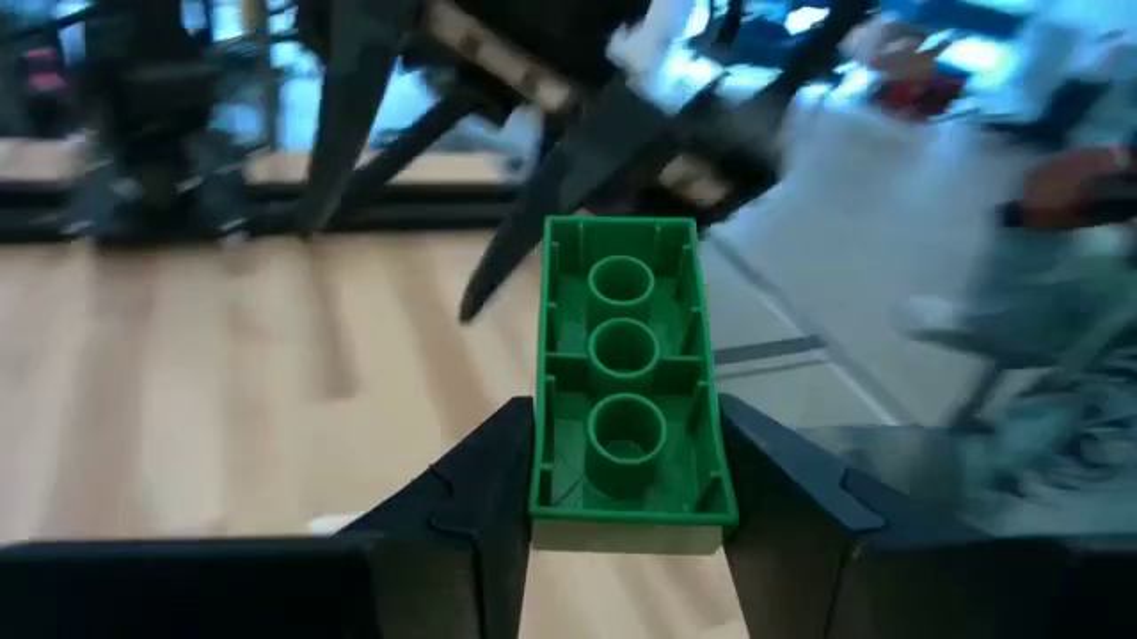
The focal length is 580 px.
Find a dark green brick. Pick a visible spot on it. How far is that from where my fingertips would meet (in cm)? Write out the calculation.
Where the fingertips would meet: pixel (625, 425), depth ≈ 11.0 cm
Dark green brick: pixel (620, 384), depth ≈ 10.1 cm
Ahead = object depth - fingertip depth = 10.1 - 11.0 = -0.9 cm
Right of the fingertips ≈ -0.2 cm
Down from the fingertips ≈ -0.9 cm
Straight-line distance = √(ahead² + right² + down²) = √((-0.9)² + (-0.2)² + (-0.9)²) = 1.3 cm
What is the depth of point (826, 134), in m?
4.324
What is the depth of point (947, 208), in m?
3.656
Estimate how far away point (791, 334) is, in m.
2.136
